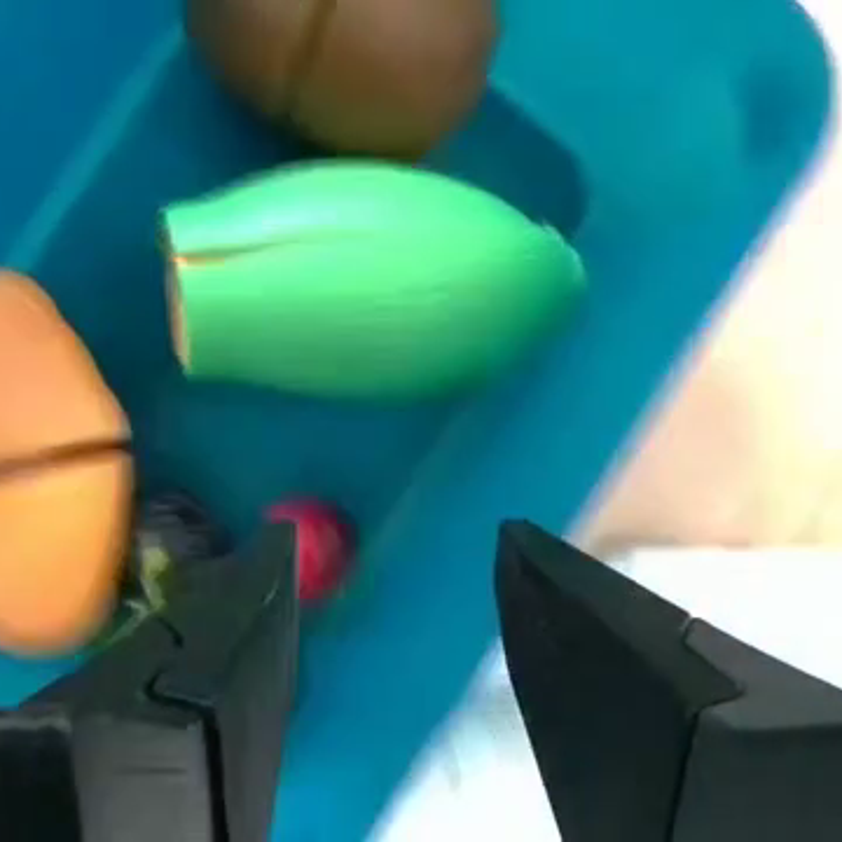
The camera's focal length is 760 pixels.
<question>Of the dark berry and the brown kiwi, which is nearer to your fingertips? Answer in JSON.</question>
<answer>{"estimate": "dark berry"}</answer>
<question>On which side, left or right, of the fingers is the red strawberry? Answer in JSON.</question>
<answer>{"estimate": "left"}</answer>
<question>With 2 cm more along my pointing direction, would I still be short of the red strawberry? Answer in JSON.</question>
<answer>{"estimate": true}</answer>
